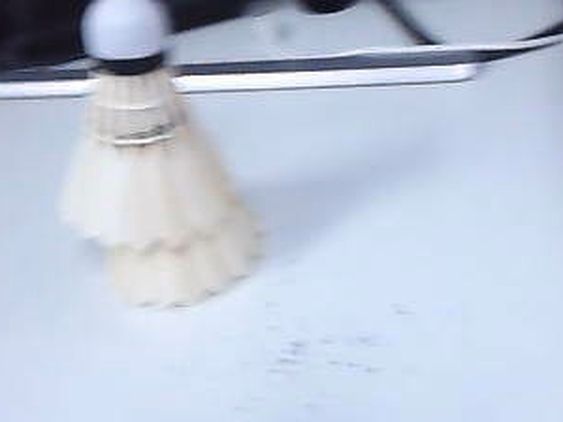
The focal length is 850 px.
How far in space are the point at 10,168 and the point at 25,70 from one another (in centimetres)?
10.5

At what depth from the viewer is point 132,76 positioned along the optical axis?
291 mm

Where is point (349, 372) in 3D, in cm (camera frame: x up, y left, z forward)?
(-5.2, -2.2, 28.1)

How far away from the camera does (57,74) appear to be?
0.51 metres

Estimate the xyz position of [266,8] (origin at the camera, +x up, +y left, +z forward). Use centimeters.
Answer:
(13.2, 1.0, 55.4)

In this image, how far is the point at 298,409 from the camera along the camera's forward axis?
0.890 ft

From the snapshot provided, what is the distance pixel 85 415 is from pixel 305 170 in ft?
0.49

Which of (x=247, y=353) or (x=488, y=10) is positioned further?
(x=488, y=10)

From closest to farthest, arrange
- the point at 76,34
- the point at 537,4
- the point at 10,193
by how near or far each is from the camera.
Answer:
the point at 10,193 < the point at 537,4 < the point at 76,34

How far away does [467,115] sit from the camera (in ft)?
1.30

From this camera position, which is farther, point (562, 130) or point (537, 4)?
point (537, 4)

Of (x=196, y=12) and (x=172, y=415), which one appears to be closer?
(x=172, y=415)

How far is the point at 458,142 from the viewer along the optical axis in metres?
0.38

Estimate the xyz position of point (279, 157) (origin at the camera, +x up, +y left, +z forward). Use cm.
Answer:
(2.5, 0.1, 40.0)

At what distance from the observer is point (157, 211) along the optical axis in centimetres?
30.9

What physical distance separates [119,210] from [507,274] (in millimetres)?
141

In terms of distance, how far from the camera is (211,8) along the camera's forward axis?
0.54 metres

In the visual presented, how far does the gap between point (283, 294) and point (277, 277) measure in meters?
0.01

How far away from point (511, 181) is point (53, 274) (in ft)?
0.63

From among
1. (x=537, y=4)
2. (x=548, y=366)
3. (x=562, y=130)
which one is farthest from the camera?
(x=537, y=4)

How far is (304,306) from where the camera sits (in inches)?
12.25

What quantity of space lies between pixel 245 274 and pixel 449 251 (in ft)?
0.26

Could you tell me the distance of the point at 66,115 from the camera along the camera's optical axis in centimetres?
48.2
